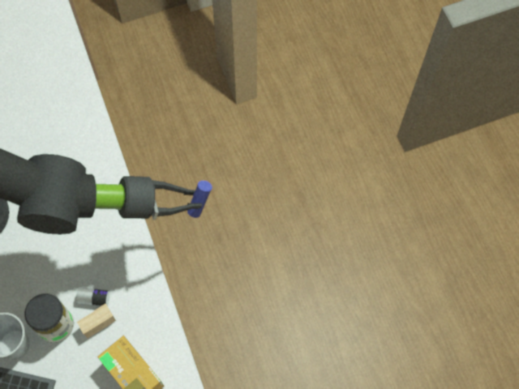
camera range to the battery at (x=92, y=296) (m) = 1.67
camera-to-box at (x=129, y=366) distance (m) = 1.59
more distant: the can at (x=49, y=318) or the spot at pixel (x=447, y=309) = spot at pixel (x=447, y=309)
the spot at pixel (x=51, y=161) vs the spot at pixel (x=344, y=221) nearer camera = spot at pixel (x=51, y=161)
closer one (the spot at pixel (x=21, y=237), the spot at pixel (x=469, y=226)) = spot at pixel (x=21, y=237)
